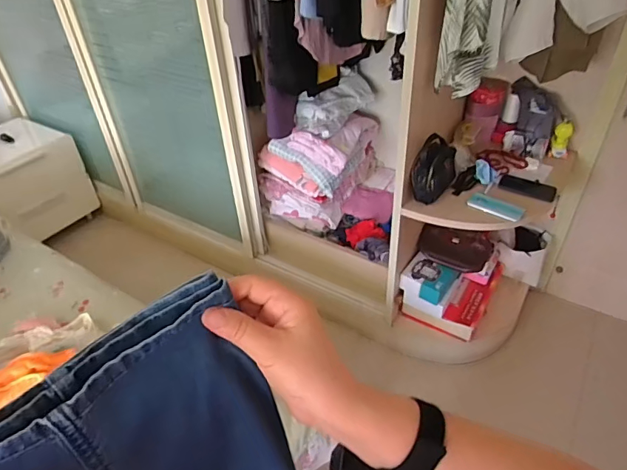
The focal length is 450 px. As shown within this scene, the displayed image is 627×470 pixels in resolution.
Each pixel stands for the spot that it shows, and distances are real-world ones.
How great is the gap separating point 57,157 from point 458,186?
184.7 centimetres

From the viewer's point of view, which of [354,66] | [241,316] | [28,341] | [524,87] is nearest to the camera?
[241,316]

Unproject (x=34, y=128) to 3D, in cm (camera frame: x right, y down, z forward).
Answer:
(-138.2, -53.1, 233.1)

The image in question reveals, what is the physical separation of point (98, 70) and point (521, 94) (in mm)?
1643

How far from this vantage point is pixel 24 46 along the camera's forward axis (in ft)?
7.06

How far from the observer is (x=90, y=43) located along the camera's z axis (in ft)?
5.94

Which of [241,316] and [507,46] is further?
[507,46]

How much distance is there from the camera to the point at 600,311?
6.546ft

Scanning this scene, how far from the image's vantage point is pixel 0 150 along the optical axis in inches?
83.79

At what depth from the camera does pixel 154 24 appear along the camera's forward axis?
239.5cm

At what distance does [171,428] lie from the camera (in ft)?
1.01

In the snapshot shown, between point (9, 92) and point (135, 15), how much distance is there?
72.6 centimetres

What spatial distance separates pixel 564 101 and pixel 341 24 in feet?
2.74

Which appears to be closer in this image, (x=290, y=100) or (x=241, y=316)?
(x=241, y=316)

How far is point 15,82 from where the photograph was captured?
2278 mm

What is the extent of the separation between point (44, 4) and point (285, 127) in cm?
123.3

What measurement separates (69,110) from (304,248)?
53.82 inches

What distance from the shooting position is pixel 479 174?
144.1cm

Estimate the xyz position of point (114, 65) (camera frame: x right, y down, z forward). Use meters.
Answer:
(-1.096, -0.939, 2.565)

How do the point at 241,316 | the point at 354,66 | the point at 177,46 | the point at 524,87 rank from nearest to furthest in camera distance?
the point at 241,316, the point at 524,87, the point at 354,66, the point at 177,46

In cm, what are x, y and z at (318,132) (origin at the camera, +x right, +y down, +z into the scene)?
(2.1, -38.4, 168.8)

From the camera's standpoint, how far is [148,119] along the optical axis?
2751mm

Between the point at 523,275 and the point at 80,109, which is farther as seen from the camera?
the point at 80,109
